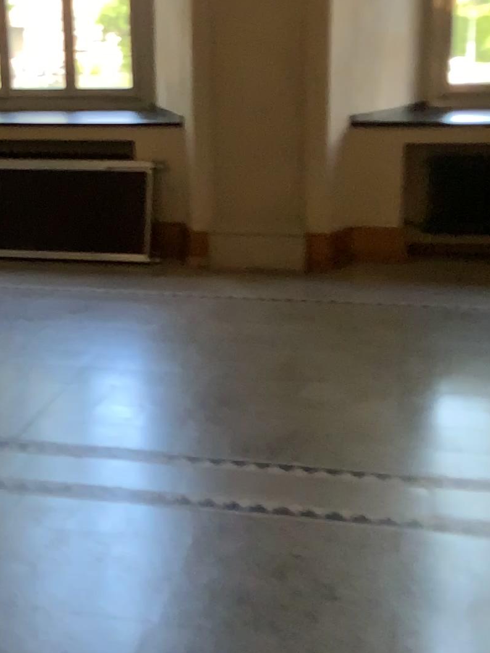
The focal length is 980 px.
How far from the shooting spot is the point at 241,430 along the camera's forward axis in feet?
12.2

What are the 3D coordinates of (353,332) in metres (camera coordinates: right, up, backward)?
(0.53, -0.03, -4.86)

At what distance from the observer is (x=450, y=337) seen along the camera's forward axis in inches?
188

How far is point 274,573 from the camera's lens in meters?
2.77

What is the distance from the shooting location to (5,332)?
15.8ft

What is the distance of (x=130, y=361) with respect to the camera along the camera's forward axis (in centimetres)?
445

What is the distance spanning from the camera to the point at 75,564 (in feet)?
9.19

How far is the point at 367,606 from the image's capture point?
8.63 ft

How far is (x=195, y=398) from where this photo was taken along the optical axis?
402 centimetres

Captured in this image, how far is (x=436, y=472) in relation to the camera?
3384 millimetres

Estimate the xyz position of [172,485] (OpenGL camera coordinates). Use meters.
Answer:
(-0.24, -0.52, -3.27)
